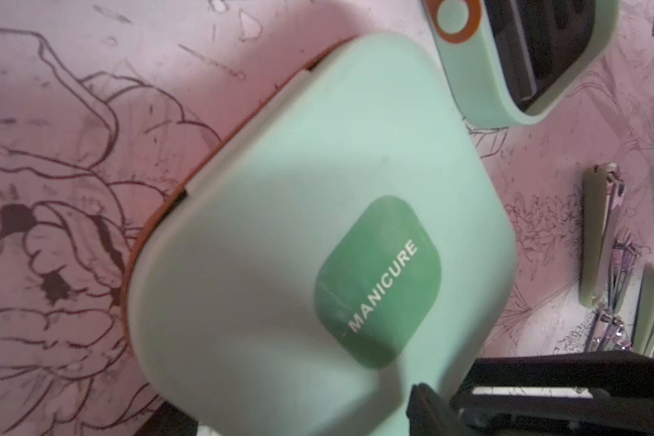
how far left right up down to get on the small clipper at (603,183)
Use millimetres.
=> 173 right, 22 up
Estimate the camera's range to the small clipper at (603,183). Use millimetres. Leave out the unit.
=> 186
